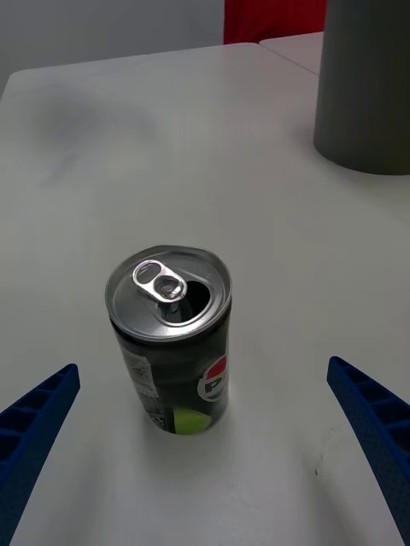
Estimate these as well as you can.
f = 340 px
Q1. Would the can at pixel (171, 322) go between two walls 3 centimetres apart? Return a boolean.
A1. False

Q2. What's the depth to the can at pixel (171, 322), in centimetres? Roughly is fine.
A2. The depth is 13 centimetres.

